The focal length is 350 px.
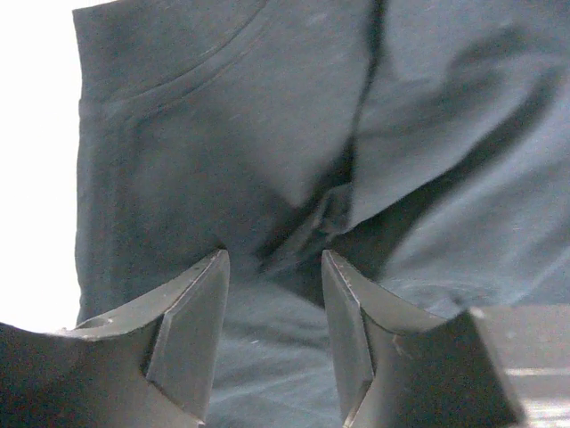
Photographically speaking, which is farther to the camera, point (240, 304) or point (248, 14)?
point (240, 304)

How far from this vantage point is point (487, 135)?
14.2 centimetres

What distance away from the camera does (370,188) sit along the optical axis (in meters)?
0.134

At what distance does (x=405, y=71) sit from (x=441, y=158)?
0.036 metres

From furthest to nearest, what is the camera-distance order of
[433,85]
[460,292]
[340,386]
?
[460,292], [433,85], [340,386]

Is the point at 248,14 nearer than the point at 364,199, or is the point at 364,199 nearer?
the point at 248,14

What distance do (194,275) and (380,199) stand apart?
0.076 m

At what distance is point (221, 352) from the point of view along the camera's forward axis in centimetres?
16.2

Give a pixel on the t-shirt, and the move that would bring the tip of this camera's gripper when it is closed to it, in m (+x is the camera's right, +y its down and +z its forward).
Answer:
[267,135], offset (-0.001, -0.047, -0.023)

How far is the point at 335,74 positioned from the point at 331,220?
5.5 centimetres

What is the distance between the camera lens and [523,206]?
0.530 feet

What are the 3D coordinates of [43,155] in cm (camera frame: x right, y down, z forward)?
(-8.4, -2.2, 11.9)

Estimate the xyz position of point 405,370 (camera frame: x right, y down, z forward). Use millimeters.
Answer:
(19, 24, 54)

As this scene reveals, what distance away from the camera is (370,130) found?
134 millimetres

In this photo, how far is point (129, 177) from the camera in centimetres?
12.3

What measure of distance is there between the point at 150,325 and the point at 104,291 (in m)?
0.082

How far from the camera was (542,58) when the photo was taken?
0.135m

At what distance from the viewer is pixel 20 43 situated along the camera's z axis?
104 mm
